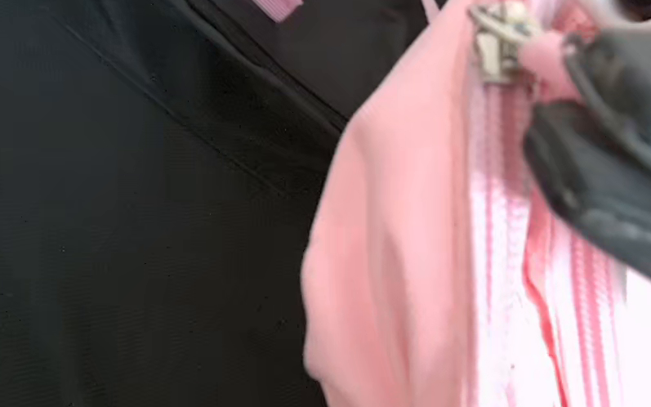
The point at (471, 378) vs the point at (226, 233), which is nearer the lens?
That would be the point at (471, 378).
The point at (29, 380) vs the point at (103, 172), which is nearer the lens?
That would be the point at (29, 380).
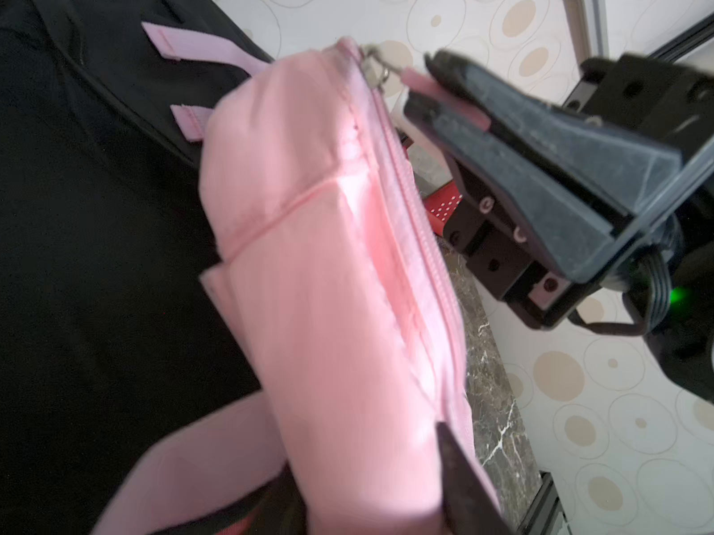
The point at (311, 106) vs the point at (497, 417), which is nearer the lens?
That would be the point at (311, 106).
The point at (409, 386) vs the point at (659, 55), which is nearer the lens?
That would be the point at (409, 386).
